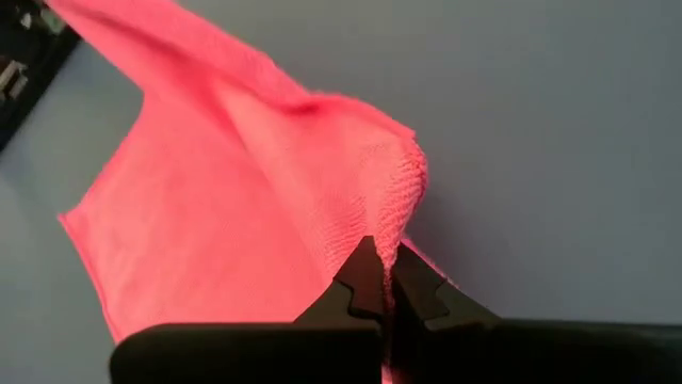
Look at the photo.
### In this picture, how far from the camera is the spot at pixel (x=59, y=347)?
266 mm

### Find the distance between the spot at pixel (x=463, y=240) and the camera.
159 mm

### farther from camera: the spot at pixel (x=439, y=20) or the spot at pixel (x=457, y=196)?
The spot at pixel (x=439, y=20)

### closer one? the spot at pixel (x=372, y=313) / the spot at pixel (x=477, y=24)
The spot at pixel (x=372, y=313)

